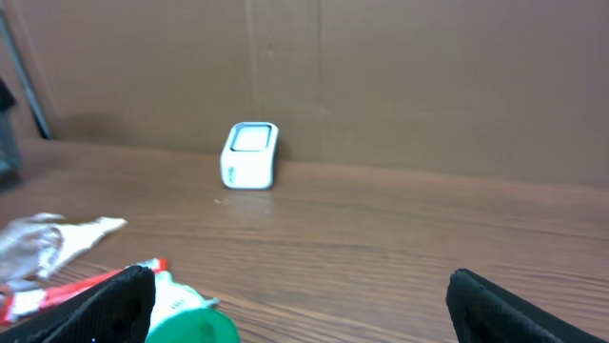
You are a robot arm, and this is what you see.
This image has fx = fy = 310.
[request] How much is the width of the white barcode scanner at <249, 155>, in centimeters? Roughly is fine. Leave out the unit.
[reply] 10
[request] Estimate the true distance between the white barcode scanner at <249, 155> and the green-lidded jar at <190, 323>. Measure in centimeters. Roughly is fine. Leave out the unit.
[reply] 36
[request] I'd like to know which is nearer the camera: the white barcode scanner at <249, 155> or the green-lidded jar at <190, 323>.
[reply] green-lidded jar
